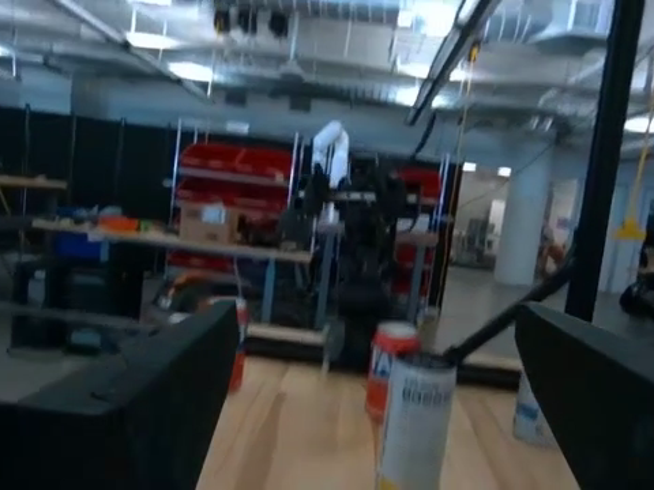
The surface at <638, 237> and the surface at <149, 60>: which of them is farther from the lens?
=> surface at <149, 60>
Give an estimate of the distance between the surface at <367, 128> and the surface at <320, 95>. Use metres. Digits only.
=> 0.65
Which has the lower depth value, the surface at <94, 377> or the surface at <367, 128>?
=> surface at <94, 377>
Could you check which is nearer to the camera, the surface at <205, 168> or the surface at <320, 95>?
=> surface at <205, 168>
